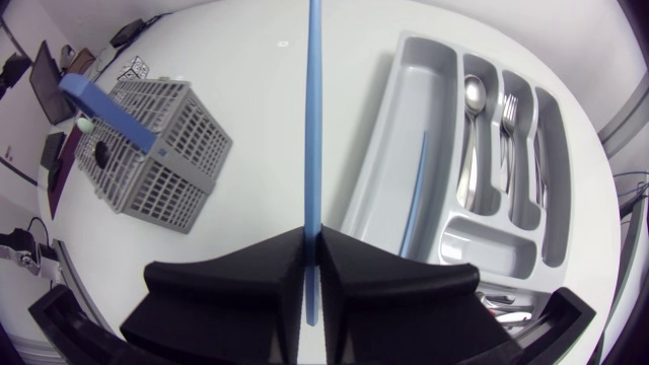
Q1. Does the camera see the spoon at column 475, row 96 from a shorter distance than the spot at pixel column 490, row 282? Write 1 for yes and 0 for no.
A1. 0

